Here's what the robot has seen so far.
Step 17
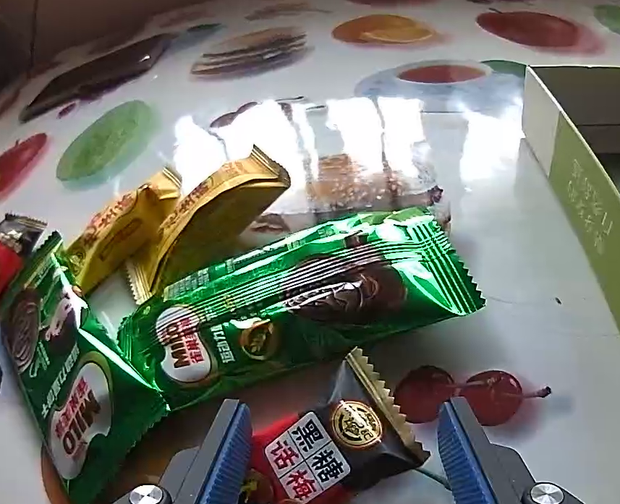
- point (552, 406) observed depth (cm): 11.2
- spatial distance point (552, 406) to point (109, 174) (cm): 25.8
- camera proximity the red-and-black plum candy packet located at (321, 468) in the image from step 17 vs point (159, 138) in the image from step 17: red-and-black plum candy packet located at (321, 468) in the image from step 17
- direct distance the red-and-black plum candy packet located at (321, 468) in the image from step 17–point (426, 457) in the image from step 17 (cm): 2.8
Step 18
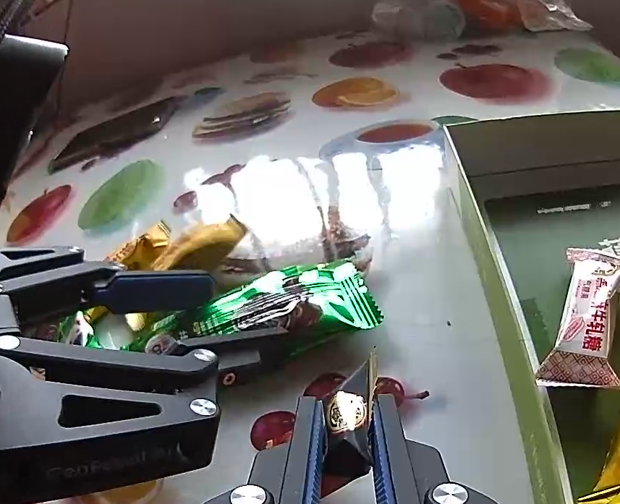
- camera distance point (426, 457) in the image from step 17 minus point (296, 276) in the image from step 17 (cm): -3.7
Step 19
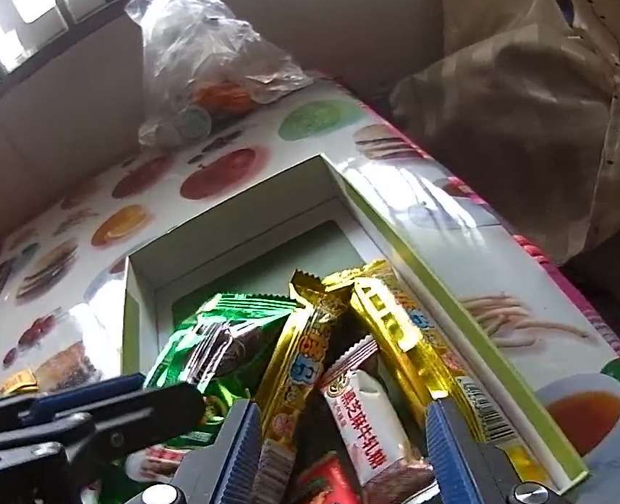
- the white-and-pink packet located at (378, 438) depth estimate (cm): 13.6
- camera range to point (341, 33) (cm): 61.6
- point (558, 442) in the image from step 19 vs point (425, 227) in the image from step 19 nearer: point (558, 442) in the image from step 19
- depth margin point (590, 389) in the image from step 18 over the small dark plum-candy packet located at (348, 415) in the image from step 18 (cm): 2.0
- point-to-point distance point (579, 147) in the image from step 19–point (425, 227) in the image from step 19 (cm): 34.3
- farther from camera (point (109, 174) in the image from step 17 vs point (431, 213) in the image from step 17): point (109, 174) in the image from step 17
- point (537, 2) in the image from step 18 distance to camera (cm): 34.8
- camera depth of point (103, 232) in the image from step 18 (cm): 31.2
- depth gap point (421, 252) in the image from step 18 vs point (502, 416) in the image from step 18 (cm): 7.0
